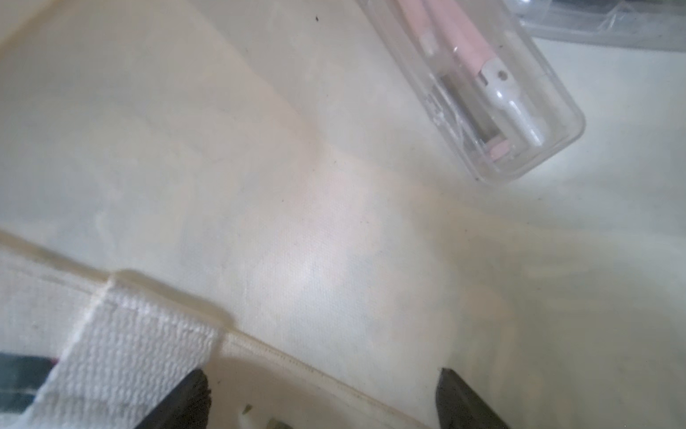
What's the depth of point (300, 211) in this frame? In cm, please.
11.3
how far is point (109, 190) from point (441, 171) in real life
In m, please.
0.123
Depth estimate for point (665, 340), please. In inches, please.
4.8
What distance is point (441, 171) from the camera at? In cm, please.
12.9
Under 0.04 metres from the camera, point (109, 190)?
No.
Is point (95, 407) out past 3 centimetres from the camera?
Yes.
